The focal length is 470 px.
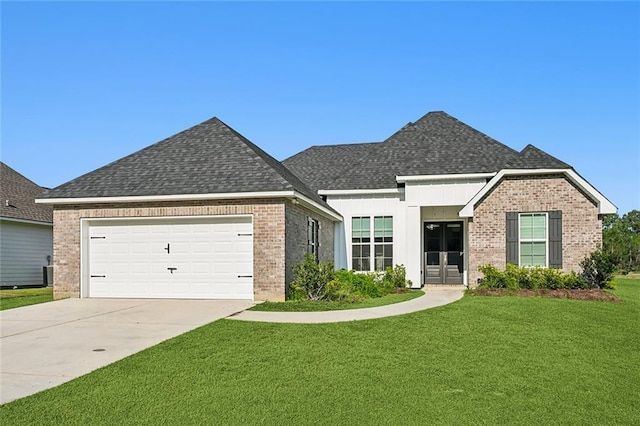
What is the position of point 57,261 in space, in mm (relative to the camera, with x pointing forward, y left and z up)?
(14016, 7817, -1444)

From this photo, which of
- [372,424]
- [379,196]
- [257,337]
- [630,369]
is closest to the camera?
[372,424]

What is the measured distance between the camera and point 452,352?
7367 millimetres

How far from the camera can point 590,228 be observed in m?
15.5

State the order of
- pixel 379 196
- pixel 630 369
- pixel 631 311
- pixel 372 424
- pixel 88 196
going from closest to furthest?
1. pixel 372 424
2. pixel 630 369
3. pixel 631 311
4. pixel 88 196
5. pixel 379 196

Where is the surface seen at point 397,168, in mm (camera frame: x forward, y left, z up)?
(20125, -3314, 1903)

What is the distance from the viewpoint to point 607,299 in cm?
1317

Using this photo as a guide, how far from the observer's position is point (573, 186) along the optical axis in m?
15.6

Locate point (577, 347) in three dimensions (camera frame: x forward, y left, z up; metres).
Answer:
(7.85, -4.29, -2.24)

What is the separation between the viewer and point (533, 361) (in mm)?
6945

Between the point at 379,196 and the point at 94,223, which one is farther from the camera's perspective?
the point at 379,196

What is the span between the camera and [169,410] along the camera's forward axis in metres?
4.88

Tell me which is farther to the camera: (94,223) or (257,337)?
(94,223)

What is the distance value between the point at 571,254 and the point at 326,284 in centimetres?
838

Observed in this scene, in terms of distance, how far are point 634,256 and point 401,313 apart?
3820cm

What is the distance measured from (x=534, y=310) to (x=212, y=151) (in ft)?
34.4

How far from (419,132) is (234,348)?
16.5m

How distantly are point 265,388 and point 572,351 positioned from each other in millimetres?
5120

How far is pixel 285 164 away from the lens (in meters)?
24.1

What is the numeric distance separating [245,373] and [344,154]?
60.2 ft

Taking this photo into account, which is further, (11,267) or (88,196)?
(11,267)

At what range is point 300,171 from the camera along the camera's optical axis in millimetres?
22531

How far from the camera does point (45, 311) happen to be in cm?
1159
